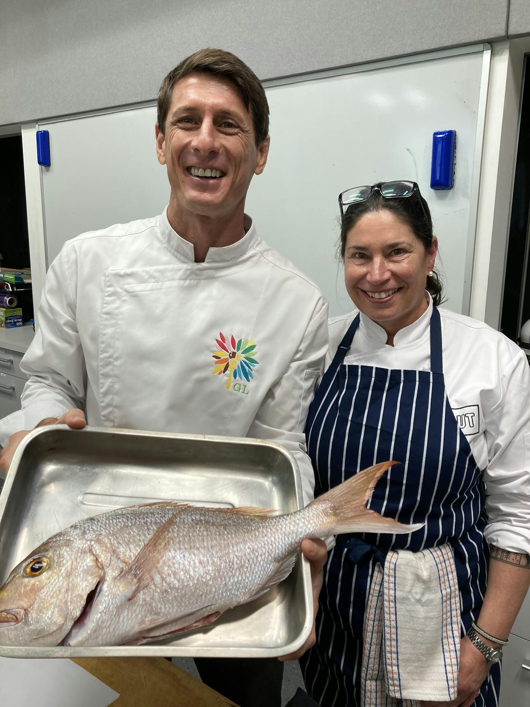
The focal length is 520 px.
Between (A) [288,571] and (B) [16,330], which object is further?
(B) [16,330]

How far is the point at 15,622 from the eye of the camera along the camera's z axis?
2.10 feet

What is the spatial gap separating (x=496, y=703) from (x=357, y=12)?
2.08 metres

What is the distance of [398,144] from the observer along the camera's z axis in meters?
1.79

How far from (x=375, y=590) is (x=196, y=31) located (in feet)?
7.35

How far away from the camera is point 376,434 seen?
3.72 feet

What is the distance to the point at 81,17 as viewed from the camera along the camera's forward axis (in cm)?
261

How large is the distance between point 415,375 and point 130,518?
2.30 feet

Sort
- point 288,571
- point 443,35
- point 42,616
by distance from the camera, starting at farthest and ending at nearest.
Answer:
1. point 443,35
2. point 288,571
3. point 42,616

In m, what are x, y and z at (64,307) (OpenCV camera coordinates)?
(-0.45, -0.10, 1.17)

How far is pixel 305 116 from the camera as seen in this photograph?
1.98 m

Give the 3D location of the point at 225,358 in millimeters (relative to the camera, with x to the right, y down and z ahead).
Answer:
(-86, 12, 1140)

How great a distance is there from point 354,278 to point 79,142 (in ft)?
7.17

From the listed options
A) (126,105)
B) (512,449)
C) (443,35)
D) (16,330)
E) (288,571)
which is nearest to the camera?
(288,571)

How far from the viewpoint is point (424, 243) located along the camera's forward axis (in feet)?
3.92

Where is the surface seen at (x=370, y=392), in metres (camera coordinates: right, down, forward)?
(0.24, 0.09, 1.19)

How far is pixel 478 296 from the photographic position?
175 centimetres

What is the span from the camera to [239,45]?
208cm

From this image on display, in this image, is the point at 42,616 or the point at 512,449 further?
the point at 512,449

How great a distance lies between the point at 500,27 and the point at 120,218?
1.87m

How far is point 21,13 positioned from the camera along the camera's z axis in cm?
287

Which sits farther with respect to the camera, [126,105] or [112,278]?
[126,105]

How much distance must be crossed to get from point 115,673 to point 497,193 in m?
1.64
